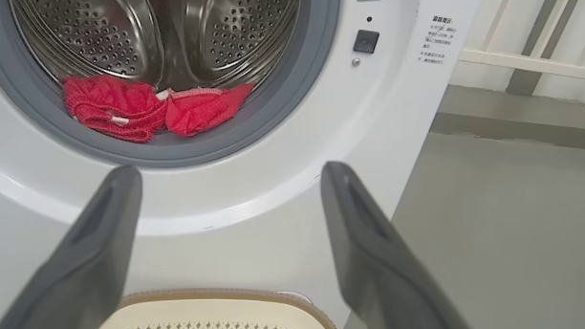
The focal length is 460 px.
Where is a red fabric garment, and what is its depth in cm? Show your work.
Pixel: (117, 105)
Endpoints: (64, 96), (165, 118)
Size in pixels = sqrt((165 - 64)**2 + (118 - 96)**2) = 103 px
True size ~ 11.0 cm
Distance = focal length * true size / size in pixels = 460 * 11.0 / 103 = 49.1 cm
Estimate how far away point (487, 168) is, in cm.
118.9
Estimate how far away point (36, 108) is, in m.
0.44
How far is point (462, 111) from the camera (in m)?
1.34
